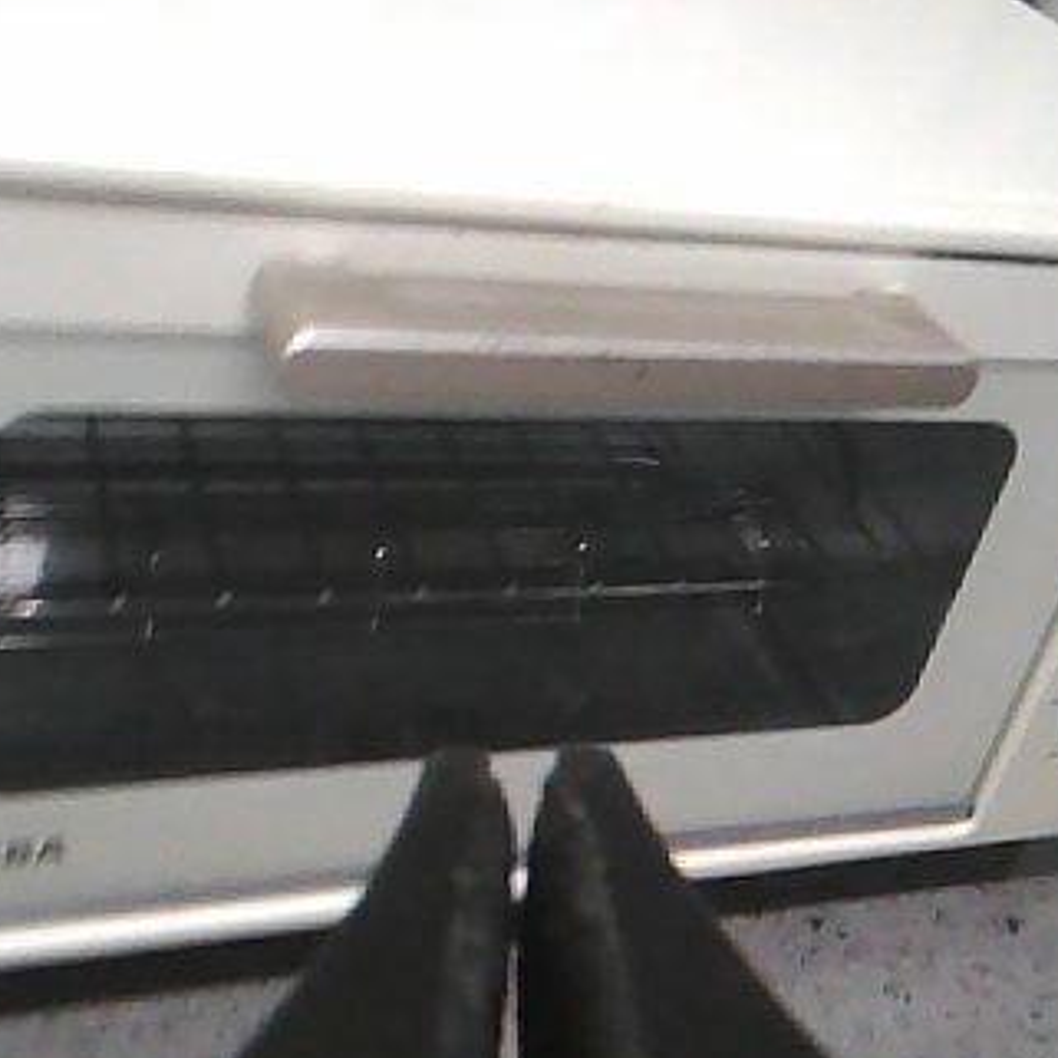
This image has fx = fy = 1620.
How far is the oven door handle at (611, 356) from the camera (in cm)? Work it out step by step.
True span ≈ 2.4 cm
Edge pixels: (609, 418), (615, 286)
Span in pixels = √((615 − 609)² + (418 − 286)²) = 132 px
Depth = focal length × true span / span in pixels = 1620 × 2.4 / 132 = 29.5 cm
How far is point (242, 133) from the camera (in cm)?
26.8
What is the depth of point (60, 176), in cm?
25.3
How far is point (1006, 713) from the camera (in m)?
0.411
